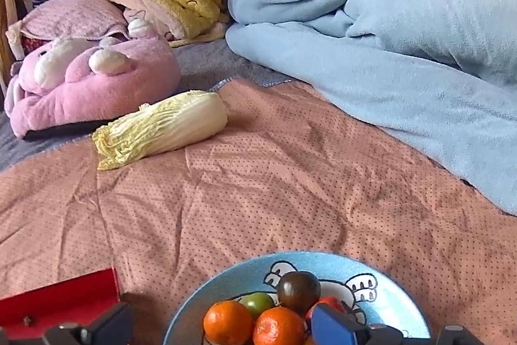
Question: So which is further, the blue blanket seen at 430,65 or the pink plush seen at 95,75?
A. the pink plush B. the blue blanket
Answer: A.

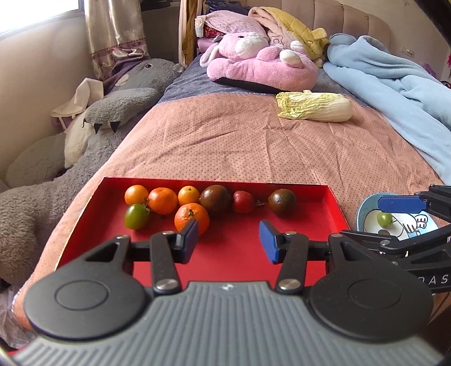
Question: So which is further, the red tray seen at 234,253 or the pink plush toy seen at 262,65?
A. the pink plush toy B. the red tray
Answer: A.

